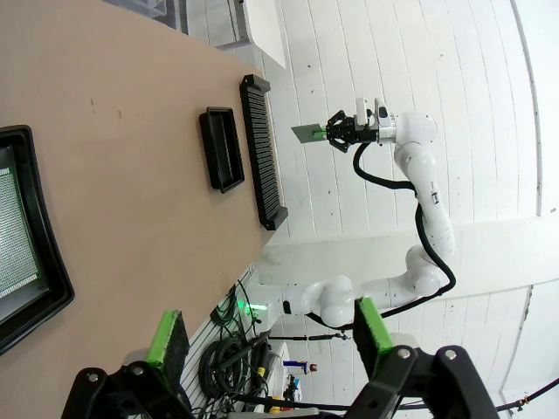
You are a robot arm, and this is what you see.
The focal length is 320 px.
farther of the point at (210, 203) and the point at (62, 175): the point at (210, 203)
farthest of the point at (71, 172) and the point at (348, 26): the point at (348, 26)
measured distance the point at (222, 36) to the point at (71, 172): 212 cm
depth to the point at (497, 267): 188 cm
